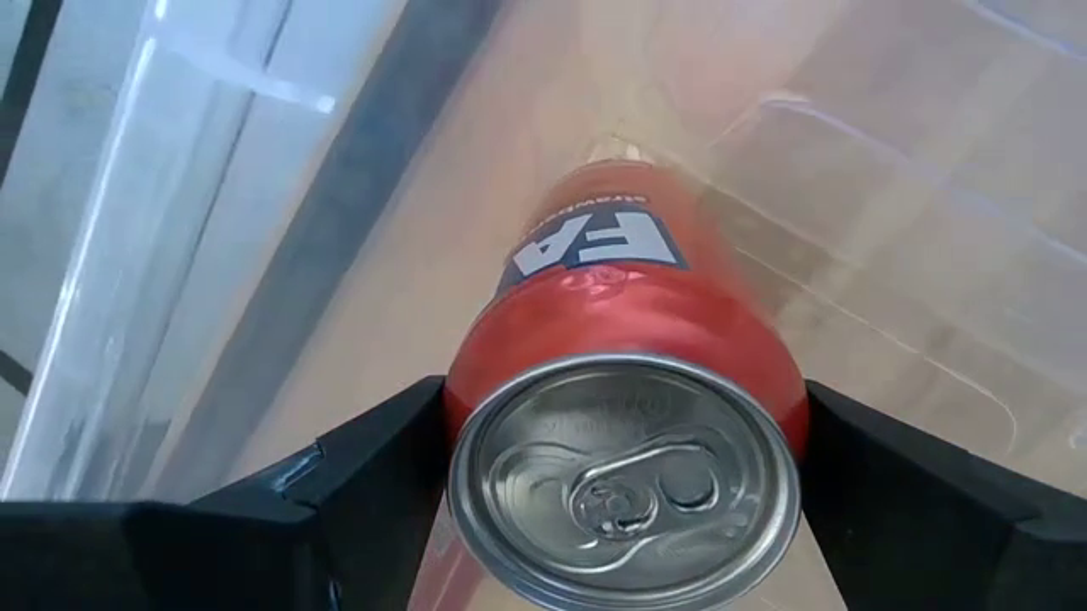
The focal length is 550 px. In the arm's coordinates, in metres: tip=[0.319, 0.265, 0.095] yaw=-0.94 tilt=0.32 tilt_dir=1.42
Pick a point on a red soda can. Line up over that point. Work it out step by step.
Red soda can: at (629, 340)
Where the gripper would land: (599, 407)
Offset right in the image ≈ 0.009 m
Offset up in the image ≈ 0.019 m
Image right, in the arm's axes = (cos(yaw), sin(yaw)) = (cos(-0.94), sin(-0.94)) = (0.590, -0.808)
Image up, in the arm's axes = (-sin(yaw), cos(yaw)) = (0.808, 0.590)
Move = offset right × image right + offset up × image up = 0.009 × (0.590, -0.808) + 0.019 × (0.808, 0.590) = (0.021, 0.004) m
Target = tip + move = (0.319, 0.265) + (0.021, 0.004) = (0.340, 0.269) m
Distance to move = √(0.021² + 0.004²) = 0.021 m
Already lined up (within 0.02 m)? 0.021 ≥ 0.02, so no
